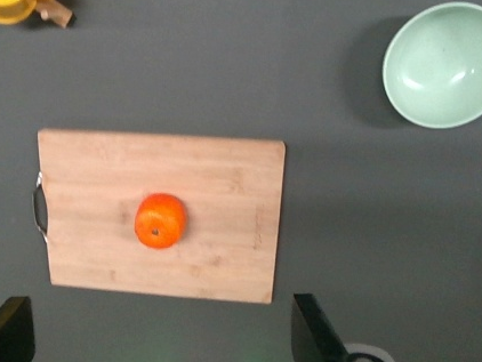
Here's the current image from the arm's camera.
| the orange left-right relation to gripper | Left |
| remaining stroke from the fingertips to the orange | 38.9 cm |
